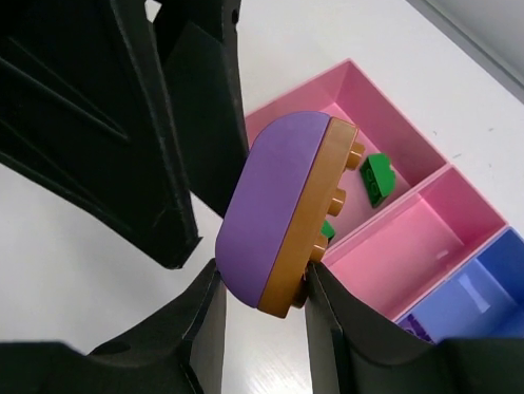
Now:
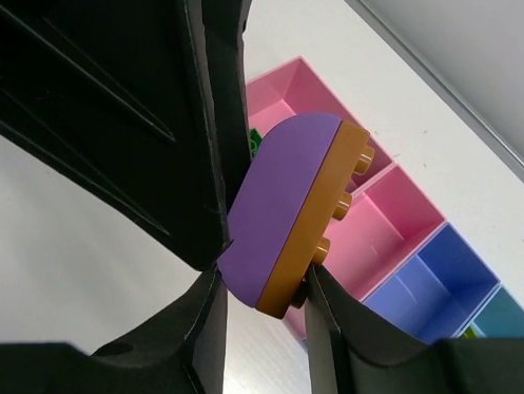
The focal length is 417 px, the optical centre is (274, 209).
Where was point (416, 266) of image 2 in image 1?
[478, 274]
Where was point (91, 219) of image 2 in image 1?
hidden
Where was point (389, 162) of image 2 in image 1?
[443, 163]
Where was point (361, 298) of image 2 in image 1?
[408, 305]
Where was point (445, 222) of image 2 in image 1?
[507, 226]
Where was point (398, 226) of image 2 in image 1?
[456, 231]
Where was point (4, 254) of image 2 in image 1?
[74, 254]
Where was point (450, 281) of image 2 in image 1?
[516, 290]
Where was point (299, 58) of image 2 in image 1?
[349, 60]
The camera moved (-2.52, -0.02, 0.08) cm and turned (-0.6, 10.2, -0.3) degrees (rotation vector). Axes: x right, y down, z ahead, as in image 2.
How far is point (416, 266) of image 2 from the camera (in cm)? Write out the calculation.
In image 1: (478, 274)
Lens distortion: small
With the camera's turn undone = (478, 274) rotated by (0.6, -10.2, 0.3) degrees = (392, 266)
Disparity in x = 392 - 416 = -24 px
Pixels from centre = 392 - 274 = 118 px
Depth = (focal length × move right - pixels from centre × move ahead) / disparity = (417 × (-2.52) - 118 × 0.08) / (-24) = (-1050.84 - 9.44) / (-24) = -1060.28 / (-24) = 44.2 cm
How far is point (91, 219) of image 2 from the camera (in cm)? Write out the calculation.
In image 1: hidden, so can't triangulate
Depth ≈ 37.8 cm
